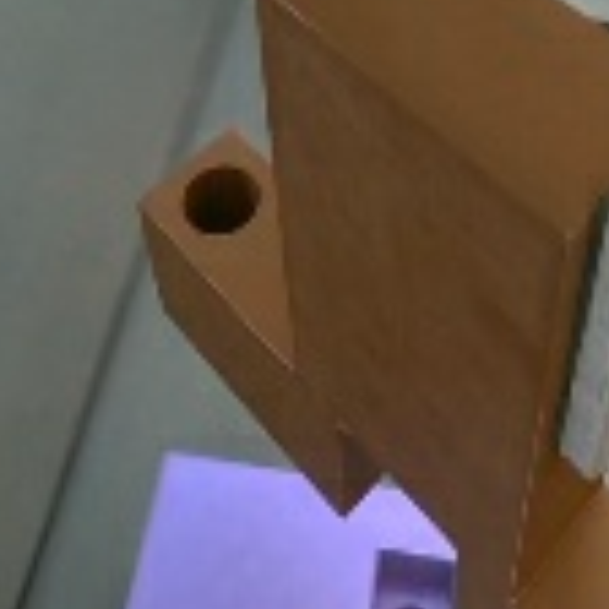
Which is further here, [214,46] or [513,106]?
[214,46]

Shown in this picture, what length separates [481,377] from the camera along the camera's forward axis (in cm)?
13.8

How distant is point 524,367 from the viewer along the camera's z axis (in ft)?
0.417

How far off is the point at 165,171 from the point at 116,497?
180 mm

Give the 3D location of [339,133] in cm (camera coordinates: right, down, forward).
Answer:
(0.6, -2.1, 14.2)

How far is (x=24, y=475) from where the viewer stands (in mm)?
424

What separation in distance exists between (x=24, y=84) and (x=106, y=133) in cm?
5.1

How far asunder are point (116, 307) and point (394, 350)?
1.182 ft

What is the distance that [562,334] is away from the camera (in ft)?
0.397

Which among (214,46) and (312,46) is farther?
(214,46)

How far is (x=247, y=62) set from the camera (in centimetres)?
61.6

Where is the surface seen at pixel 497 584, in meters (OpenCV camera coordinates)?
(0.038, 0.041, 0.162)

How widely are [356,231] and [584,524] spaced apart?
7.0 centimetres

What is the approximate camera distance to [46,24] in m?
0.515

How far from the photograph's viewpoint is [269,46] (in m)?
0.149

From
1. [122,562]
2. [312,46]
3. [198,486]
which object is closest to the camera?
[312,46]

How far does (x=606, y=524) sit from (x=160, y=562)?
22.5 centimetres

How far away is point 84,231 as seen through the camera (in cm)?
49.2

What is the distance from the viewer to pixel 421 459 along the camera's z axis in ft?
0.545

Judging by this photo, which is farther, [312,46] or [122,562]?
[122,562]

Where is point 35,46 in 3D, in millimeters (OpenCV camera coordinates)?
(-147, -105, 503)

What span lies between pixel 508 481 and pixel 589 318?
0.102 ft

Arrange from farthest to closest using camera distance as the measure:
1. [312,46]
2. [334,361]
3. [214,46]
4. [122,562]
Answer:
[214,46]
[122,562]
[334,361]
[312,46]
